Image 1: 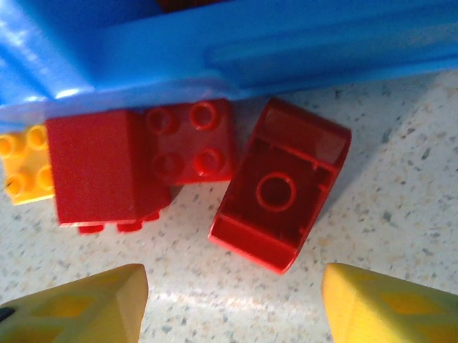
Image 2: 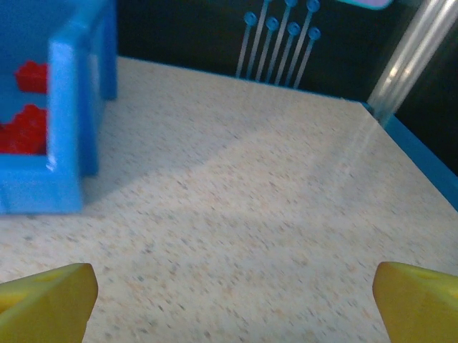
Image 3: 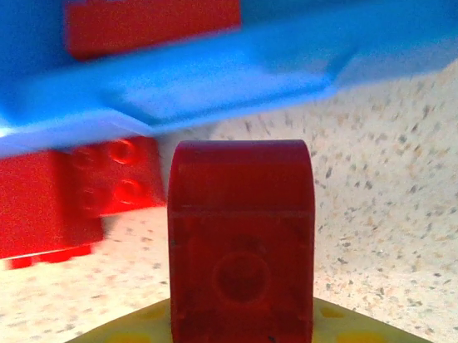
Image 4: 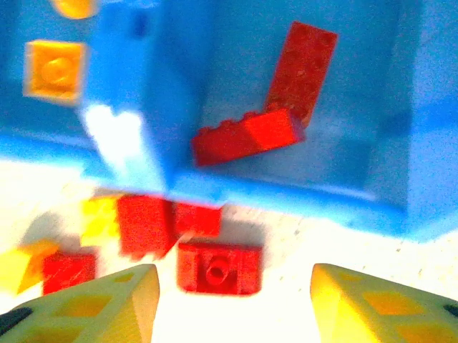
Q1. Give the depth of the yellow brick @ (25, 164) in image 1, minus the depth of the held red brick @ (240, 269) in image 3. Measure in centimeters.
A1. 4.1 cm

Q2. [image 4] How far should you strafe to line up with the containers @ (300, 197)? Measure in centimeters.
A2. Right 3.7 cm

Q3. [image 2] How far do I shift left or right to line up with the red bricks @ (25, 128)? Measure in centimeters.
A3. Left 16.2 cm

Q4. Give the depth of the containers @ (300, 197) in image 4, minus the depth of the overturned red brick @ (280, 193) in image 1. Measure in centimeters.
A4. 5.4 cm

